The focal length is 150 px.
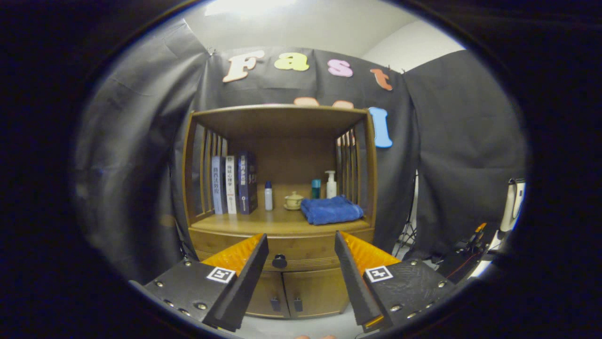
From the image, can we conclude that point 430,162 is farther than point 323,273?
Yes

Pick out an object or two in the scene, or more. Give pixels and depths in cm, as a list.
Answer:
- soft blue towel (332,209): 44.6 cm
- drawer (287,254): 35.1 cm
- cup (294,200): 60.8 cm

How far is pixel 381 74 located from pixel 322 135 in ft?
3.002

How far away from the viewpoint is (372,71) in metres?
0.840

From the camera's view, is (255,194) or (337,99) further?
(337,99)

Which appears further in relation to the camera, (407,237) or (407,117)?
(407,237)

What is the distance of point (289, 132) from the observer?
63.5 centimetres

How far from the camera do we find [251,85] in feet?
2.408

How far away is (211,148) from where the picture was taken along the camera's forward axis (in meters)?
0.503

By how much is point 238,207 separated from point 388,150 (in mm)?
900

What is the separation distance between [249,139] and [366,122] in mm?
542

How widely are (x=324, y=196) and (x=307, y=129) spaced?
0.362m

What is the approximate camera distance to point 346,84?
800 mm

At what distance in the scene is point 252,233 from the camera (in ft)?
1.192

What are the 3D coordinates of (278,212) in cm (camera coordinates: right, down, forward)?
(-10.6, 16.5, 59.1)

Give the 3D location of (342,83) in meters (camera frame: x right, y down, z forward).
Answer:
(0.240, -0.682, 0.797)

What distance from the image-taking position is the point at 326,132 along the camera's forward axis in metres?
0.637

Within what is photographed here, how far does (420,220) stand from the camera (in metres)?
0.914
